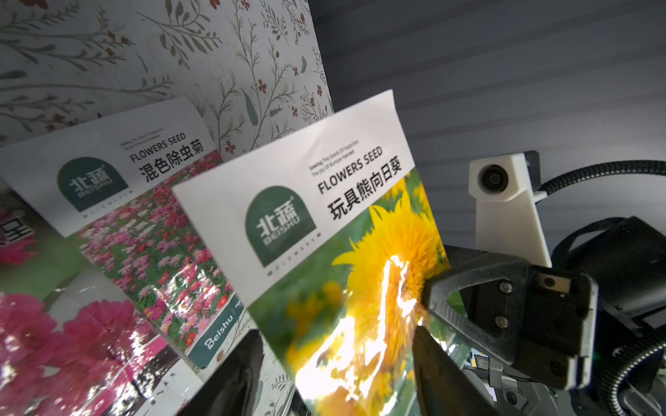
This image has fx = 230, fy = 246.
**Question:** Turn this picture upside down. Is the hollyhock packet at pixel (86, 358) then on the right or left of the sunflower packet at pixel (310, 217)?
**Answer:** right

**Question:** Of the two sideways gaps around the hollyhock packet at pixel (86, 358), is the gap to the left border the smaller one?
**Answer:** yes

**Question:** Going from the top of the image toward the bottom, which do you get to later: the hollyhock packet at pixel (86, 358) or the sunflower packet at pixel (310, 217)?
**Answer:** the hollyhock packet

